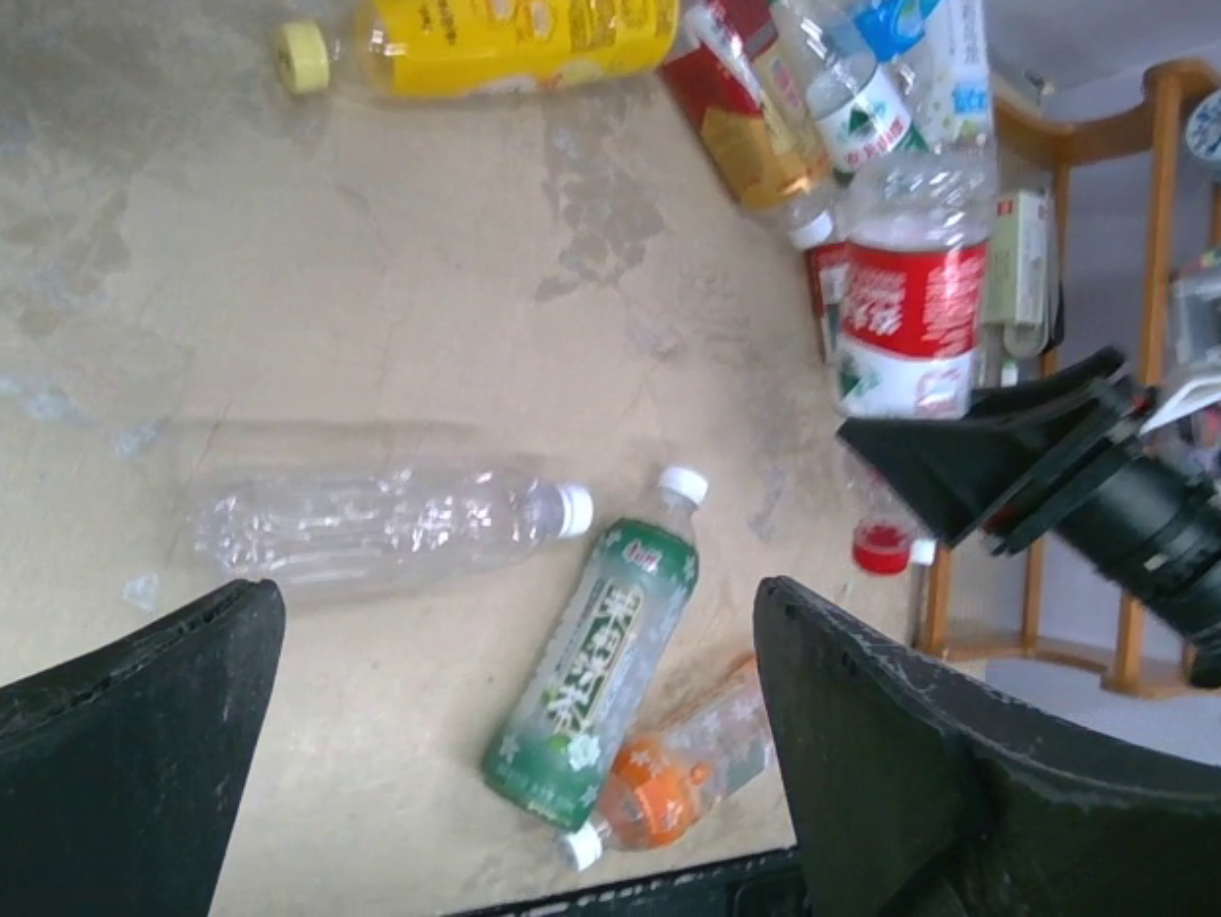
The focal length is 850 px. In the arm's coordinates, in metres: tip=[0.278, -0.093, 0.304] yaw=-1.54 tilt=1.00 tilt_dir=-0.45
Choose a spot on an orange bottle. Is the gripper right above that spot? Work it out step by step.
Orange bottle: at (666, 770)
Where the gripper would land: (161, 503)
Error right in the image ≈ 0.269 m
Error up in the image ≈ -0.163 m
Image right, in the arm's axes = (cos(yaw), sin(yaw)) = (cos(-1.54), sin(-1.54)) = (0.031, -1.000)
Image up, in the arm's axes = (-sin(yaw), cos(yaw)) = (1.000, 0.031)
Move = error right × image right + error up × image up = 0.269 × (0.031, -1.000) + (-0.163) × (1.000, 0.031) = (-0.155, -0.274) m
New position = tip + move = (0.278, -0.093) + (-0.155, -0.274) = (0.123, -0.367) m
Length of the move = √((-0.155)² + (-0.274)²) = 0.315 m
Lined up (within 0.02 m)? 0.315 ≥ 0.02, so no
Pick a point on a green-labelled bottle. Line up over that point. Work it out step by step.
Green-labelled bottle: at (597, 652)
Where the gripper would land: (161, 503)
Error right in the image ≈ 0.215 m
Error up in the image ≈ -0.087 m
Image right, in the arm's axes = (cos(yaw), sin(yaw)) = (cos(-1.54), sin(-1.54)) = (0.031, -1.000)
Image up, in the arm's axes = (-sin(yaw), cos(yaw)) = (1.000, 0.031)
Move = error right × image right + error up × image up = 0.215 × (0.031, -1.000) + (-0.087) × (1.000, 0.031) = (-0.080, -0.218) m
New position = tip + move = (0.278, -0.093) + (-0.080, -0.218) = (0.198, -0.311) m
Length of the move = √((-0.080)² + (-0.218)²) = 0.232 m
Already lined up (within 0.02 m)? 0.232 ≥ 0.02, so no
